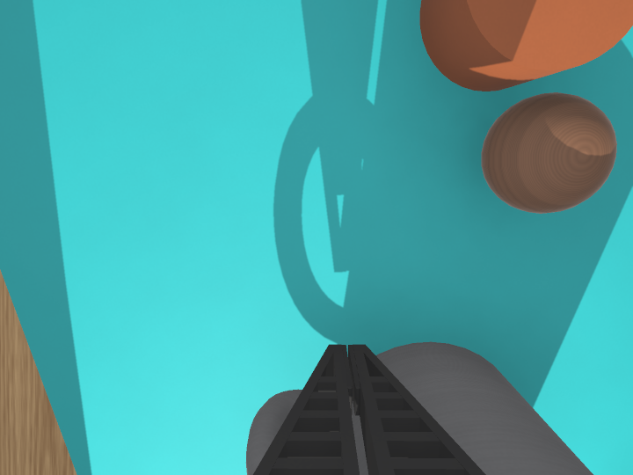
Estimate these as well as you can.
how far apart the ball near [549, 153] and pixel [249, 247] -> roughly 10.8 cm
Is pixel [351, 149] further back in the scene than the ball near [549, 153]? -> yes
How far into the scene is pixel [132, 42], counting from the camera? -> roughly 14.5 cm
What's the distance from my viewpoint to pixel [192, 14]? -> roughly 14.4 cm
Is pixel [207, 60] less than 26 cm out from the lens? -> yes
